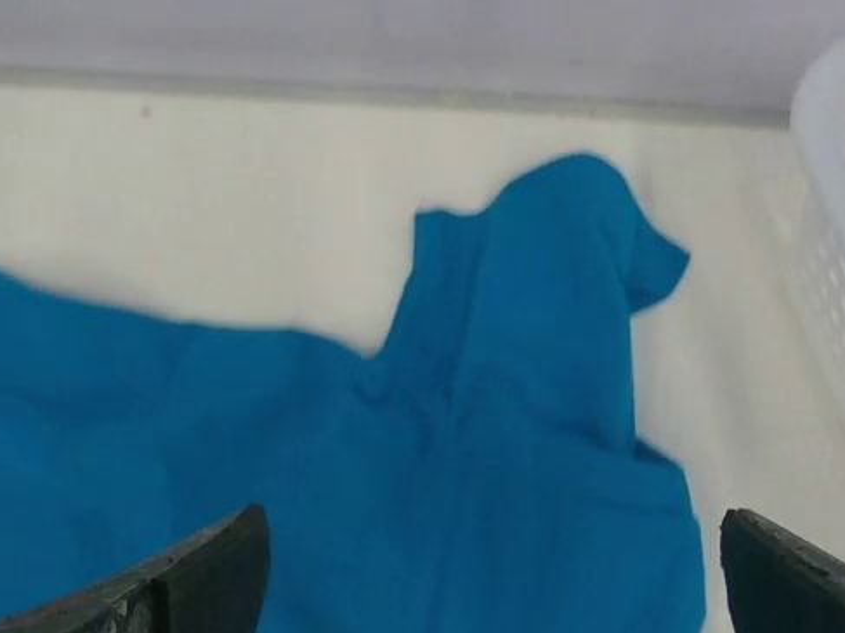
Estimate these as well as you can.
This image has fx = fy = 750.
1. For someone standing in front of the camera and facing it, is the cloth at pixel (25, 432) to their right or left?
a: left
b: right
b: right
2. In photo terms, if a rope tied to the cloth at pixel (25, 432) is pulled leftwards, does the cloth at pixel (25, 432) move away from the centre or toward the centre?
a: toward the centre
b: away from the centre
b: away from the centre
